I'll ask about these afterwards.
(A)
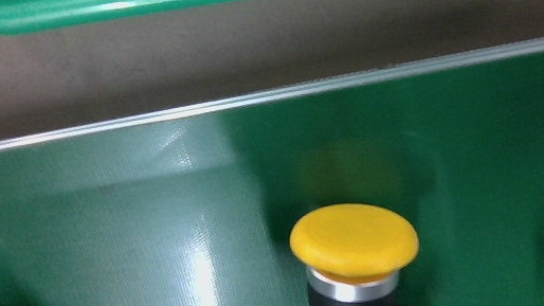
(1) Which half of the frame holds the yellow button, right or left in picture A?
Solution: Right
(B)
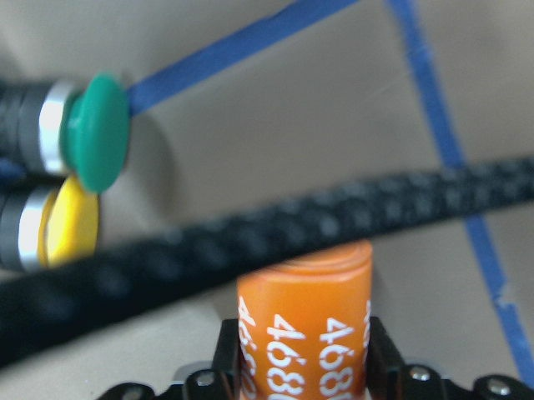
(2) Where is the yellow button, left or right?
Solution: Left
